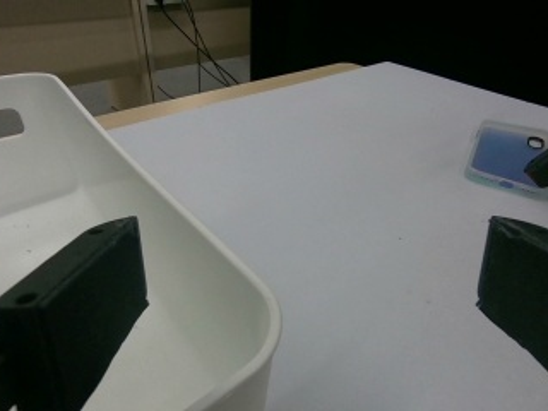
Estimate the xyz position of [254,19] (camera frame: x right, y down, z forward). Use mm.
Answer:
(-73, -707, 1408)

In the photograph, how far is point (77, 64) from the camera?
142.3 cm

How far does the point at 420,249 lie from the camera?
27.3 cm

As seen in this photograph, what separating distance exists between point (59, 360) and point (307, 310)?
174 mm

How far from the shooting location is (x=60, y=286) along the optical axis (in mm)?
64

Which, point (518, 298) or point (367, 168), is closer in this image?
point (518, 298)

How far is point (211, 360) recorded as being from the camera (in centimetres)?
17.9

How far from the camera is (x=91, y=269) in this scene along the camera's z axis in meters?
0.072

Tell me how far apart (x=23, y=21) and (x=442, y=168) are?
4.764ft

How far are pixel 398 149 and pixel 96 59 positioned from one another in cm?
143.3

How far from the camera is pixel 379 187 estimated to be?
1.113ft

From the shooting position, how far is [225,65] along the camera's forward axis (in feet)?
6.000

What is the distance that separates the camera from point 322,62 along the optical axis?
4.657ft

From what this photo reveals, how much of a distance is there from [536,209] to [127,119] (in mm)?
466

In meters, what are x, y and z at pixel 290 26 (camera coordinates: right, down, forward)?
(0.064, -0.694, 1.433)

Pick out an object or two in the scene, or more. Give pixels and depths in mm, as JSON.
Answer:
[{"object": "tray", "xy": [5, 170], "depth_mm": 273}, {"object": "phone", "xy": [500, 154], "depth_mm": 390}]

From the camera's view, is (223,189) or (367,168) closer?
(223,189)

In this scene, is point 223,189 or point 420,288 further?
point 223,189
